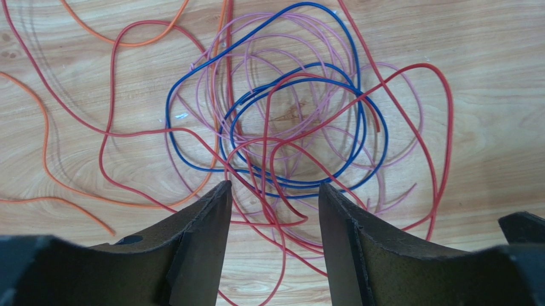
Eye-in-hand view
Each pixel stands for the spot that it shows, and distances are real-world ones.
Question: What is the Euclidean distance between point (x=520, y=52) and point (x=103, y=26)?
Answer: 25 cm

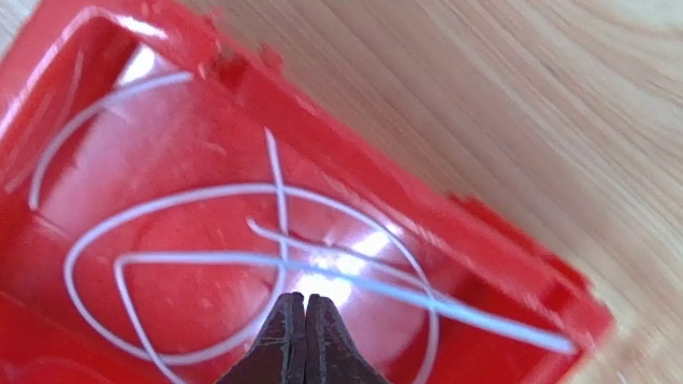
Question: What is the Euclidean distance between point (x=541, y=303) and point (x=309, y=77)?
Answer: 10 cm

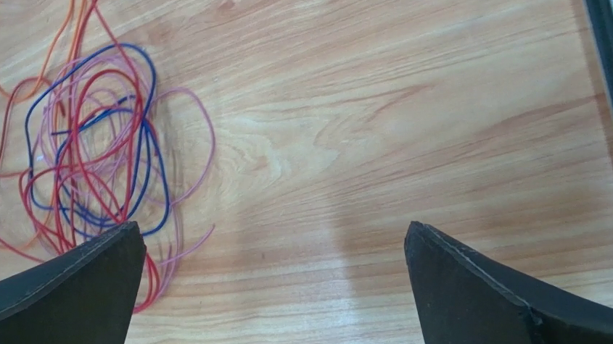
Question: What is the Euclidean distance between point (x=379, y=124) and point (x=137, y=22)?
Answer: 17 cm

